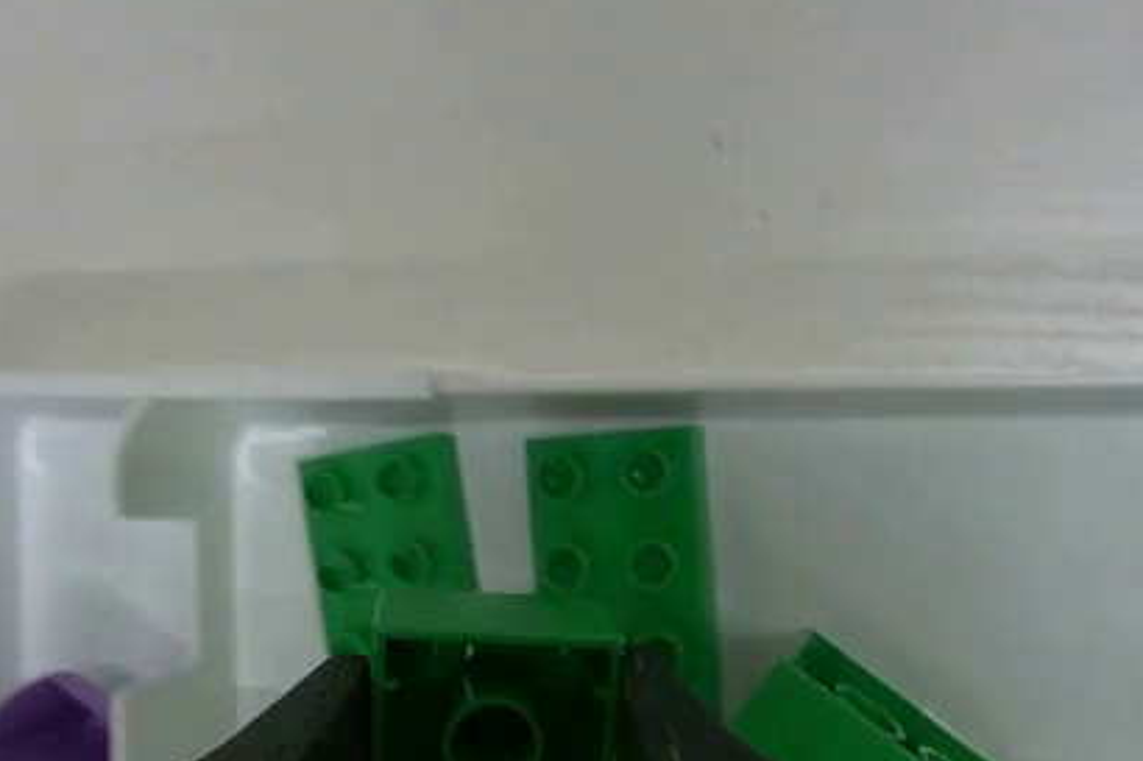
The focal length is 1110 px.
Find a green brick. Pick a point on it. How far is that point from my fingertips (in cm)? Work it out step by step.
Where the fingertips would meet: at (493, 671), depth ≈ 14.9 cm
Green brick: at (623, 533), depth ≈ 19.1 cm
Forward = object depth - fingertip depth = 19.1 - 14.9 = 4.2 cm
Right of the fingertips ≈ 2.1 cm
Down from the fingertips ≈ -1.8 cm
Straight-line distance = √(forward² + right² + down²) = √(4.2² + 2.1² + (-1.8)²) = 5.0 cm
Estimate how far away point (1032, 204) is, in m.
0.178
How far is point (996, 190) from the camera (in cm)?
18.0
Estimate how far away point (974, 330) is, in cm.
18.2
